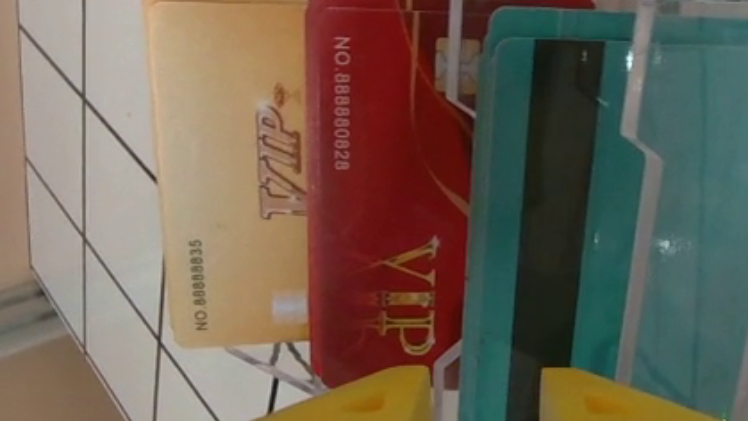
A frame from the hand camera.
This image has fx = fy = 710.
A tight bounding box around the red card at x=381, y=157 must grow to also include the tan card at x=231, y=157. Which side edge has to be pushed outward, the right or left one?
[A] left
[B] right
[A] left
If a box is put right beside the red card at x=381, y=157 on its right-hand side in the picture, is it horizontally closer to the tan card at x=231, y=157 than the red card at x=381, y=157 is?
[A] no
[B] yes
[A] no
